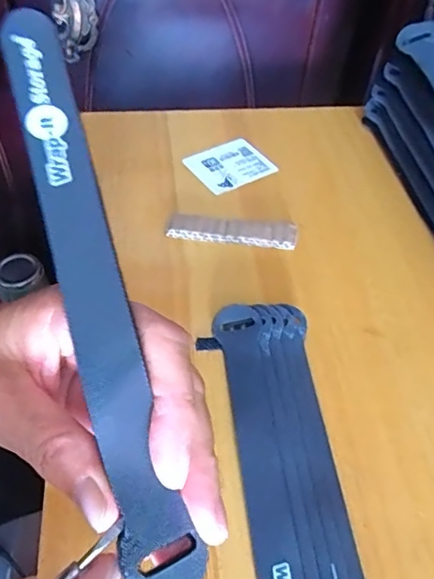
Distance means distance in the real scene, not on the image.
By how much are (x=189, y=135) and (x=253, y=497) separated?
0.291 m

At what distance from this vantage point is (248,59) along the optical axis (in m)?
0.543

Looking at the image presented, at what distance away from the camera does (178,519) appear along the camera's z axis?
6.10 inches

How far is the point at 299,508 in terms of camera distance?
229mm

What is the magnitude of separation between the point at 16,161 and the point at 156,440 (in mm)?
520

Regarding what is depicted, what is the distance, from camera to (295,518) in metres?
0.226

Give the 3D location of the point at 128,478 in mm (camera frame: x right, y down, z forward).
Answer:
(-26, 56, 152)

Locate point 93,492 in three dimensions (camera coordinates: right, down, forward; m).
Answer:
(-0.037, 0.060, 0.153)

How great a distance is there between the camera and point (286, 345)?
0.289 metres

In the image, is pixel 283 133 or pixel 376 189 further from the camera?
pixel 283 133

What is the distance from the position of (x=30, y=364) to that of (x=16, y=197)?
48.2cm

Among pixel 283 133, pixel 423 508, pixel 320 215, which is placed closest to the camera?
pixel 423 508

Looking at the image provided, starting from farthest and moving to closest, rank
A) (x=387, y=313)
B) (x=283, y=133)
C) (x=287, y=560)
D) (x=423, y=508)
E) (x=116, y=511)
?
(x=283, y=133) > (x=387, y=313) > (x=423, y=508) > (x=287, y=560) > (x=116, y=511)

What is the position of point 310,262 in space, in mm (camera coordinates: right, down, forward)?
(62, -18, 344)

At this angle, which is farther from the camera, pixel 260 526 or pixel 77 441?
pixel 260 526

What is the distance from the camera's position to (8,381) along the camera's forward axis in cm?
17.3

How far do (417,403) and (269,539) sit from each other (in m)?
0.111

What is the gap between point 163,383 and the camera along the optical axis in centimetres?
15.7

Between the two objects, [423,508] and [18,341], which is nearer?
[18,341]

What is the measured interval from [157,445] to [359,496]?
13.3cm

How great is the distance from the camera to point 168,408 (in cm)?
15.3

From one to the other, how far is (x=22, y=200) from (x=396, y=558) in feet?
1.782

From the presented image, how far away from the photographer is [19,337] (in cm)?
18.0
